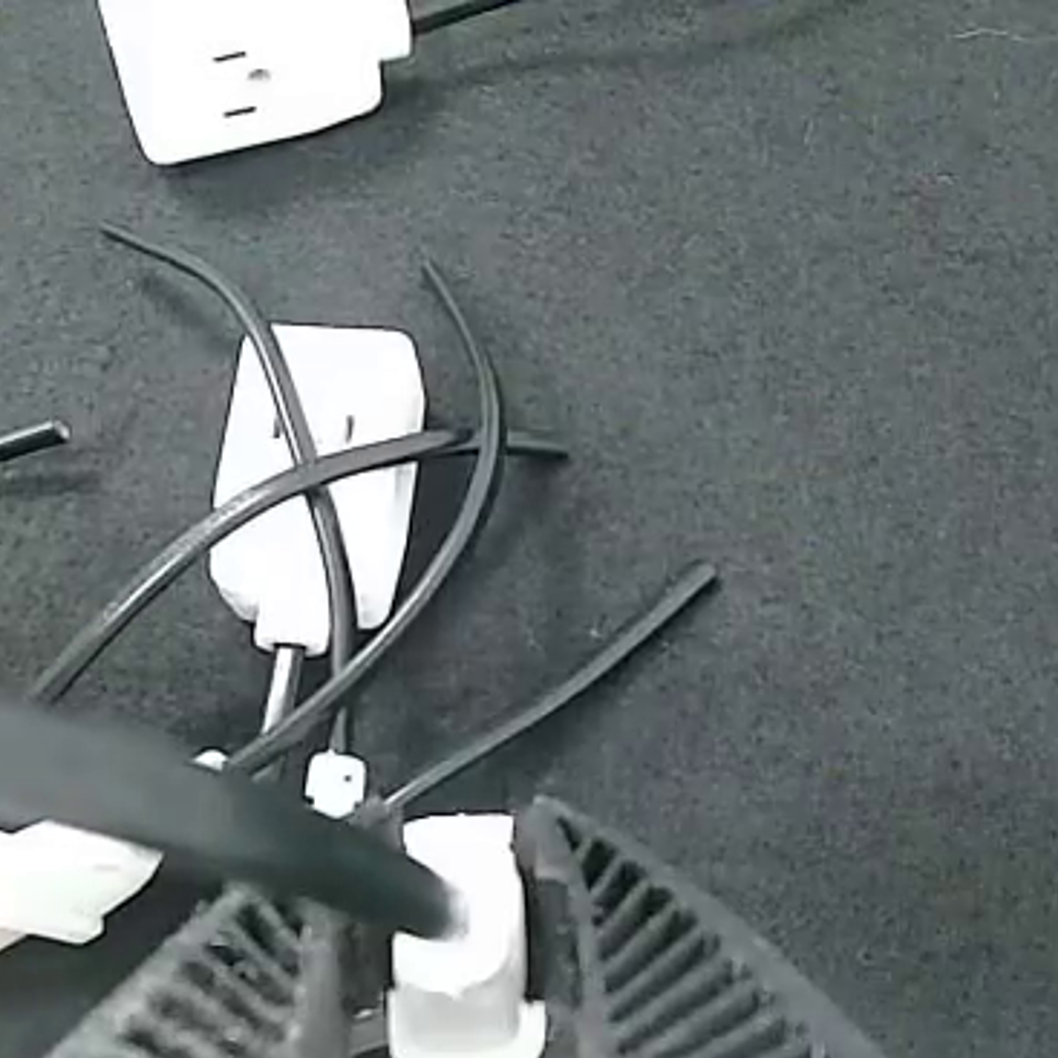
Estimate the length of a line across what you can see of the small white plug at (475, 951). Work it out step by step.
True span: about 1.2 cm
Edges: (393, 951), (526, 951)
Span in pixels = 526 - 393 = 133 px
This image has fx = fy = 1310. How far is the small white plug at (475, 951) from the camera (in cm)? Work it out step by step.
Distance = focal length * true span / span in pixels = 1310 * 1.2 / 133 = 11.8 cm
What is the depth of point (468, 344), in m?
0.244
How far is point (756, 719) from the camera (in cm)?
21.9
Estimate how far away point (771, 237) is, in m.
0.255
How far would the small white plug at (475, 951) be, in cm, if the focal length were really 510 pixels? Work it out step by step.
Distance = focal length * true span / span in pixels = 510 * 1.2 / 133 = 4.6 cm
